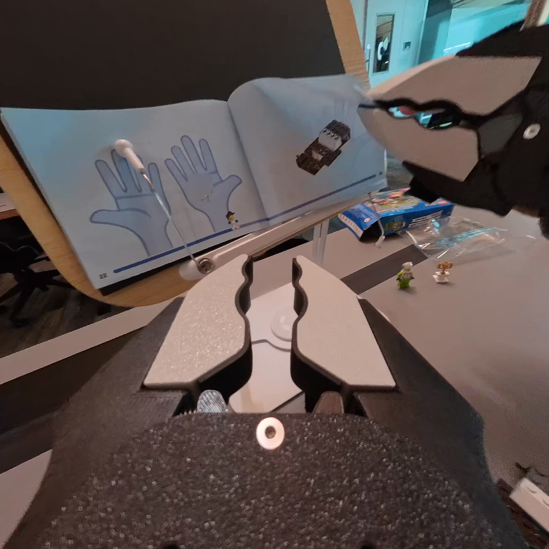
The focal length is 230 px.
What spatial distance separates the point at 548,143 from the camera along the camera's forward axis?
0.414 feet

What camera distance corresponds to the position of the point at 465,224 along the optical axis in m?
0.444

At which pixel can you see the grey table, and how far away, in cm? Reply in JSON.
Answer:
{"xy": [445, 341], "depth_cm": 27.8}

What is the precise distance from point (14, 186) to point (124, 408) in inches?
6.08

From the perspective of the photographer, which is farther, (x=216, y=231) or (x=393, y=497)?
(x=216, y=231)

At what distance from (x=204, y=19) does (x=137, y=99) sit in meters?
0.085

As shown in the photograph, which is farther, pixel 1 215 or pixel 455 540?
pixel 1 215

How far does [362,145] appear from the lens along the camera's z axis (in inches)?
8.39

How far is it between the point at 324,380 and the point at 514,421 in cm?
26.5

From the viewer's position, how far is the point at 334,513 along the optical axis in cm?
3.9

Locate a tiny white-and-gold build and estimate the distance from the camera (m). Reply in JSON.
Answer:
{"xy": [443, 272], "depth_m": 0.354}

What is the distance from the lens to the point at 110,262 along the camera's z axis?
0.148m

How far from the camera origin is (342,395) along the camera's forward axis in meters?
0.062

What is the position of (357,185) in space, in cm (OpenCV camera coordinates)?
(8.0, -8.6, 22.2)

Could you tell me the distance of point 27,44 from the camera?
0.415 ft

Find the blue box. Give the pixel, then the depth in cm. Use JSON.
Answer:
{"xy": [398, 214], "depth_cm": 46.2}

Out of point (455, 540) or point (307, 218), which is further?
point (307, 218)

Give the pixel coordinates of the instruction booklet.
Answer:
(190, 178)

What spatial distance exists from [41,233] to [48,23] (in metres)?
0.118

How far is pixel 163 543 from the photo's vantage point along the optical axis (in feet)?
0.117

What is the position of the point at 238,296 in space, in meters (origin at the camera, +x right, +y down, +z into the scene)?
(-0.015, 0.009, 0.094)

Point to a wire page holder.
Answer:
(132, 158)

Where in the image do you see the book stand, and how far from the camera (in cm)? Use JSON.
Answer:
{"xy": [279, 323], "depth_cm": 32.1}
